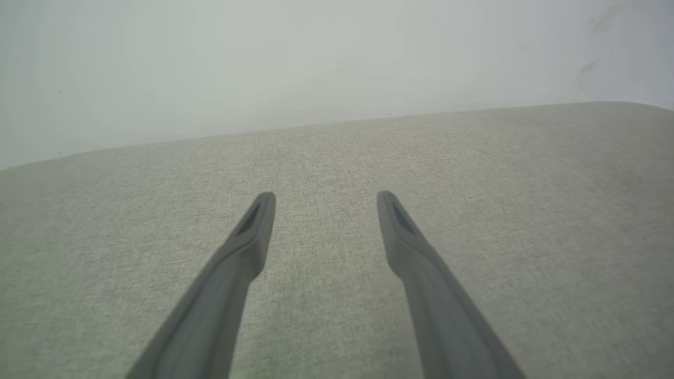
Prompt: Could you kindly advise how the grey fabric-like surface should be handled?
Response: Touch gently, avoid scraping it

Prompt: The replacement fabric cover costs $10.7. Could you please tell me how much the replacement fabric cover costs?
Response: The replacement fabric cover costs $10.7.

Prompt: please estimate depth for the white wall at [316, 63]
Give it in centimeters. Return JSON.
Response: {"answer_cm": 46.6}

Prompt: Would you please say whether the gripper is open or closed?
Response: It is open

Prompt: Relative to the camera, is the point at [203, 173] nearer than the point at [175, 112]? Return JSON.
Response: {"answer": true}

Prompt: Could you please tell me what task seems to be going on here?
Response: No clear task visible

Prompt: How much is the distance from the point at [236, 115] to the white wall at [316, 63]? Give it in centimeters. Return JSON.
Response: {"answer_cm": 18.0}

